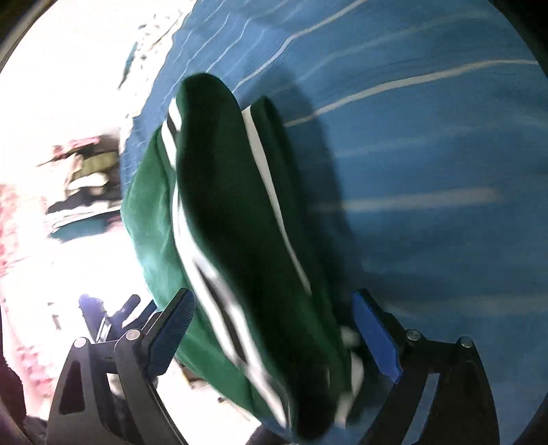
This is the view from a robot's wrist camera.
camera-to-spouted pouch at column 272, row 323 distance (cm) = Can't see any spouted pouch
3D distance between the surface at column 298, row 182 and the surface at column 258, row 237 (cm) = 6.1
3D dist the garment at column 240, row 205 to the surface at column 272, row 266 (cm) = 4.3
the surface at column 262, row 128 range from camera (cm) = 15.5
